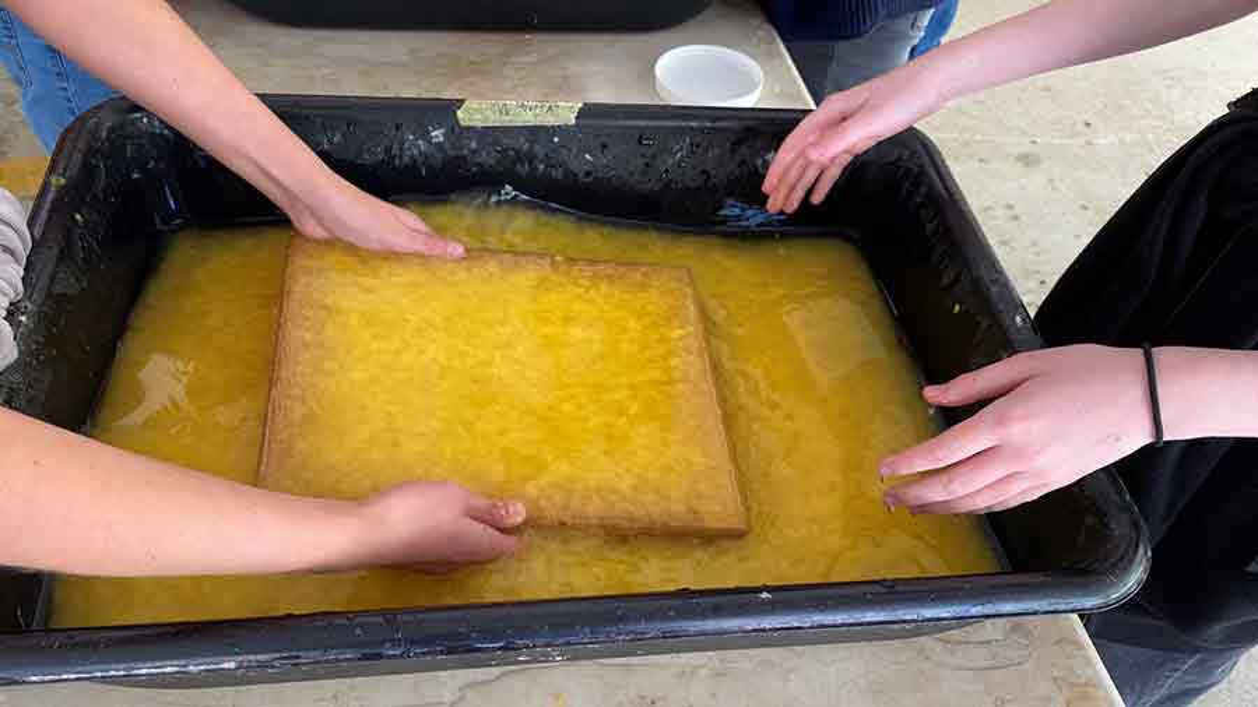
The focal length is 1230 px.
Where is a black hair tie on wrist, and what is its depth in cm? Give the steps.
Pixel: (1153, 394)
Edges: (1146, 341), (1159, 446)
Size in the image = sqrt((1159 - 1146)^2 + (446 - 341)^2) = 106 px
Actual size ≈ 6.2 cm
Depth = focal length * actual size / size in the image = 1230 * 6.2 / 106 = 71.9 cm
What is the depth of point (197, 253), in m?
0.996
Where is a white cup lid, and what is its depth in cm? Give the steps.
Pixel: (709, 77)
Edges: (656, 71), (763, 83)
Size in the image = sqrt((763 - 656)^2 + (83 - 71)^2) = 108 px
Actual size ≈ 10.6 cm
Depth = focal length * actual size / size in the image = 1230 * 10.6 / 108 = 120.7 cm
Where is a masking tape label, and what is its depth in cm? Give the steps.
Pixel: (516, 113)
Edges: (456, 113), (580, 108)
Size in the image = sqrt((580 - 456)^2 + (113 - 108)^2) = 124 px
Actual size ≈ 10.0 cm
Depth = focal length * actual size / size in the image = 1230 * 10.0 / 124 = 99.2 cm
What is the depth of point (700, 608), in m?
0.703
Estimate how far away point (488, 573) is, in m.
0.818
